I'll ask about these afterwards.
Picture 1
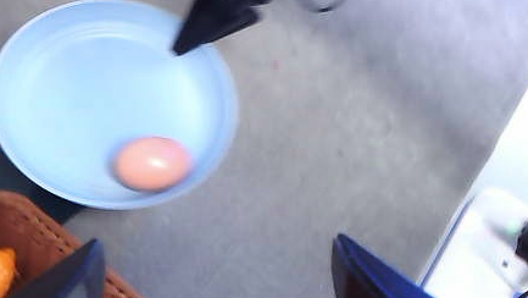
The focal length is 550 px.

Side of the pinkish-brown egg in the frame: left.
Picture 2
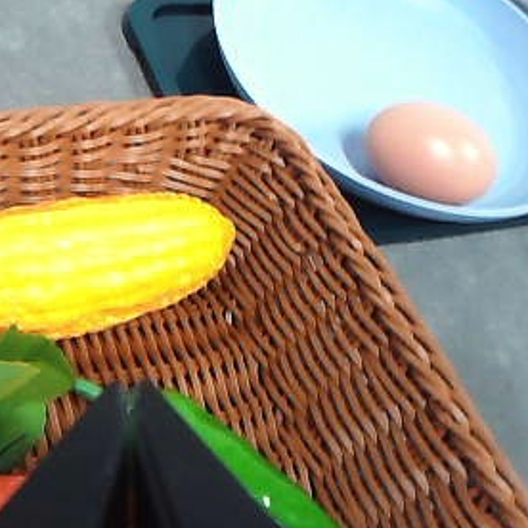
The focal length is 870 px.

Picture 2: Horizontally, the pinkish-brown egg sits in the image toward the right.
